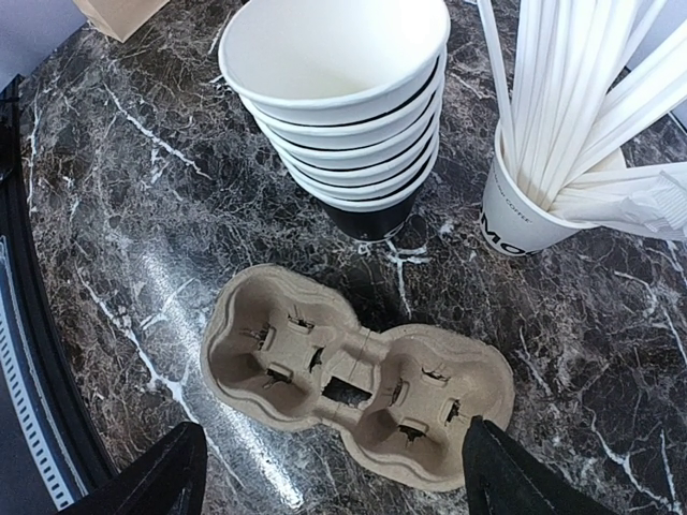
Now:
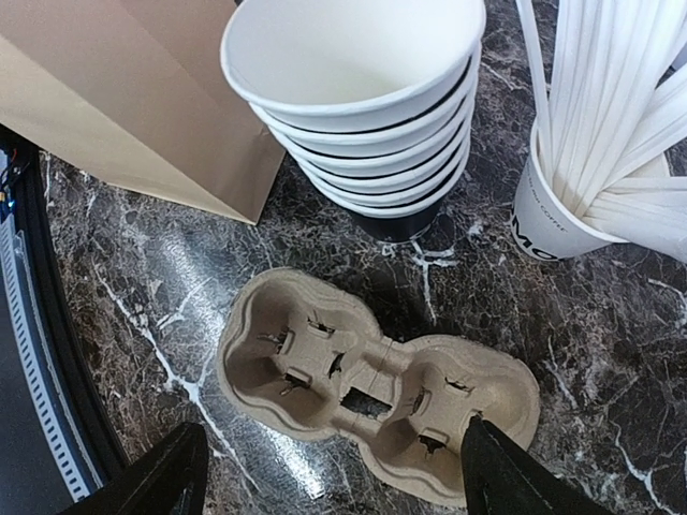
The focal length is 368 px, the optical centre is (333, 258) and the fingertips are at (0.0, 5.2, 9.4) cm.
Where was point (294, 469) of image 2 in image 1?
[278, 464]
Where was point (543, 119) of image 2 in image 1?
[506, 121]
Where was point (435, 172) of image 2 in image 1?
[407, 165]
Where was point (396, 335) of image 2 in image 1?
[373, 327]
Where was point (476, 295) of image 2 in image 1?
[448, 290]
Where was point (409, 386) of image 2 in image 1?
[387, 376]
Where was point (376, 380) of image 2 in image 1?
[356, 369]
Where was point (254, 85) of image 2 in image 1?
[246, 81]
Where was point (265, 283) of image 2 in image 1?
[248, 280]
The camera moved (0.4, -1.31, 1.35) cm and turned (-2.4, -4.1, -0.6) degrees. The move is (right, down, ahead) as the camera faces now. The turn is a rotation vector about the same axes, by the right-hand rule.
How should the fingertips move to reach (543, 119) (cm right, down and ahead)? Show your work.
In image 1: (506, 121)
Lens distortion: too large to triangulate
Depth by eye ≈ 15.6 cm
Right of the camera ≈ 10.6 cm
Down from the camera ≈ -7.0 cm
From the fingertips = (right, down, depth) - fingertips = (10.6, -7.0, 15.6) - (0.0, 5.2, 9.4) = (10.6, -12.2, 6.2) cm
Between the fingers? no
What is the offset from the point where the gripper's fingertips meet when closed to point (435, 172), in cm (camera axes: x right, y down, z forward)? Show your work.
In image 1: (407, 165)
Lens distortion: small
Corrected for the turn = (407, 165) rotated by (2.4, 4.1, 0.6) degrees = (437, 148)
Disparity in y = 148 - 172 = -24 px
Pixels from centre = 148 - 258 = -110 px
Depth = (focal length * move down - pixels from centre * move ahead) / disparity = (368 * (-1.31) - (-110) * 1.35) / (-24) = (-482.08 - (-148.5)) / (-24) = -333.58 / (-24) = 13.9 cm
Right of the camera ≈ 4.0 cm
Down from the camera ≈ -3.4 cm
From the fingertips = (right, down, depth) - fingertips = (4.0, -3.4, 13.9) - (0.0, 5.2, 9.4) = (4.0, -8.6, 4.5) cm
Between the fingers? no
